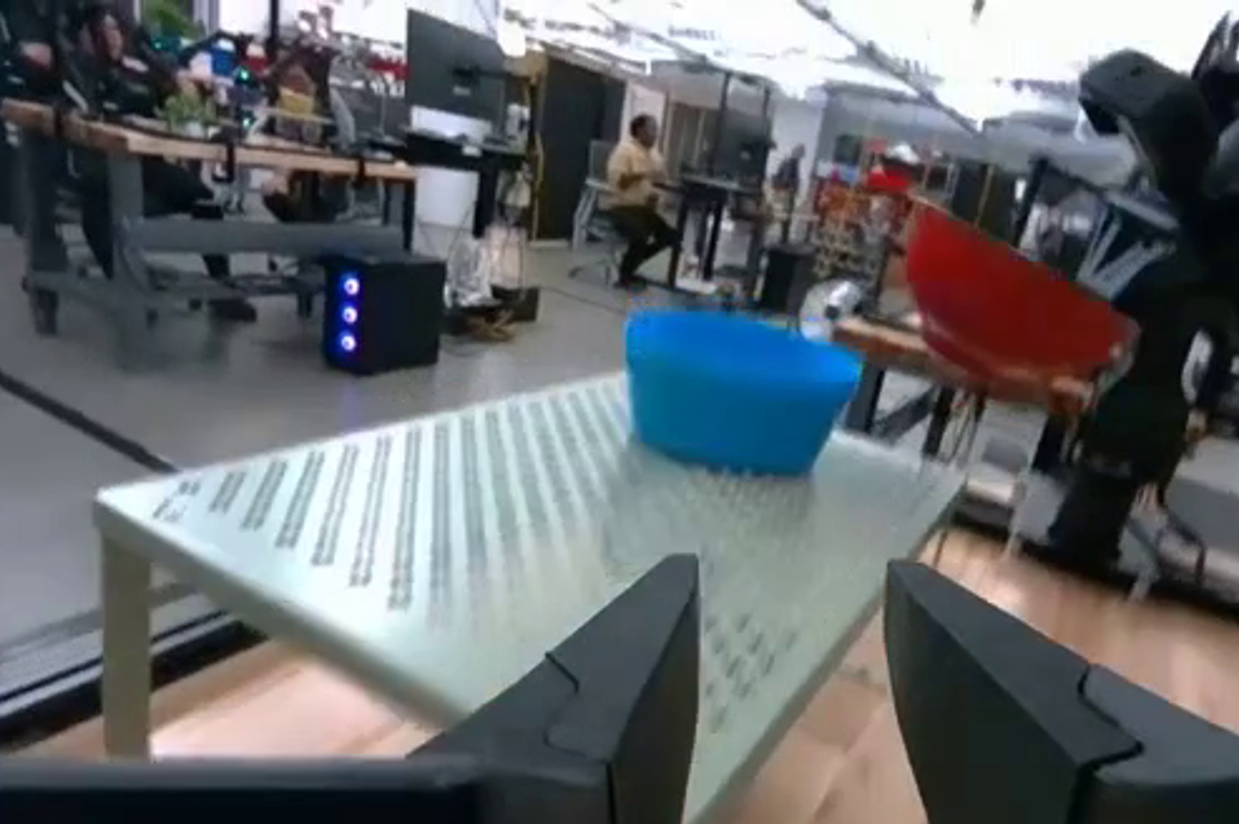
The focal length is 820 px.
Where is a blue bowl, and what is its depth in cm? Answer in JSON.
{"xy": [740, 388], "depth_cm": 35.6}
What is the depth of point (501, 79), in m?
4.154
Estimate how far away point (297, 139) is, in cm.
330.4
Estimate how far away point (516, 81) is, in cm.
430.5
